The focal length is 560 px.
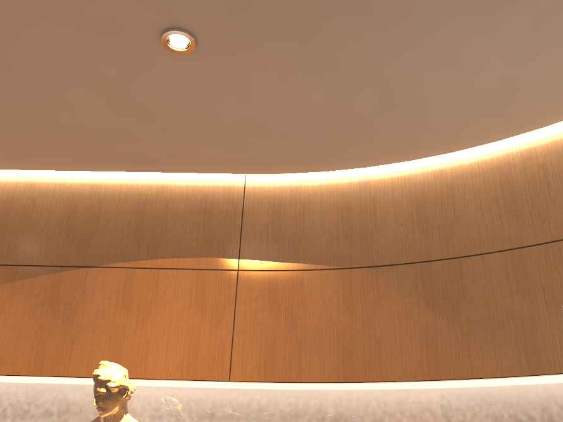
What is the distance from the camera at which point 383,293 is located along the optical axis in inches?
144

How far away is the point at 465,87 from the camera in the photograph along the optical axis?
10.2ft

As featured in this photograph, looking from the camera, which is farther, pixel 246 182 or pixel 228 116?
pixel 246 182

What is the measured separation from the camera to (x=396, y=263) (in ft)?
12.2

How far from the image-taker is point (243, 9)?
267cm

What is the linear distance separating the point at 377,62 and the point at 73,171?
254cm

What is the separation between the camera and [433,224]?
371cm

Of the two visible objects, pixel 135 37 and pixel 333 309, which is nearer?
pixel 135 37

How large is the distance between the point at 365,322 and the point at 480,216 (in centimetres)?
100

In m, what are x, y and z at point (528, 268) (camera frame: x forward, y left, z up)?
(3.28, -1.46, -0.34)

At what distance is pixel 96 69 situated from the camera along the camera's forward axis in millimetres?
3127

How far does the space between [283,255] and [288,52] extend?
1.53 meters

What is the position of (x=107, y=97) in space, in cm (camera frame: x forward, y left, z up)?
(336, 103, 67)

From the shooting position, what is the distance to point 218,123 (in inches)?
140

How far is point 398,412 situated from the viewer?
3.32 m

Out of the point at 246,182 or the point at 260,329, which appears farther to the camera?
the point at 246,182

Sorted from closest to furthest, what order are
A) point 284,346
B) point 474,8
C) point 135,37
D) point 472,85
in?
point 474,8 → point 135,37 → point 472,85 → point 284,346

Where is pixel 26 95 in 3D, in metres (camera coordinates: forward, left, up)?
(3.38, 1.51, 0.69)

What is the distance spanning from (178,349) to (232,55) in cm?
192

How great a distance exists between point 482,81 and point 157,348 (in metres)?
2.60

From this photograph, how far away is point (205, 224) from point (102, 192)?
837 millimetres

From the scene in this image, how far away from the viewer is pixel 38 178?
4302 mm

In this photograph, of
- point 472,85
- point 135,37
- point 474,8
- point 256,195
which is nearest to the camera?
point 474,8
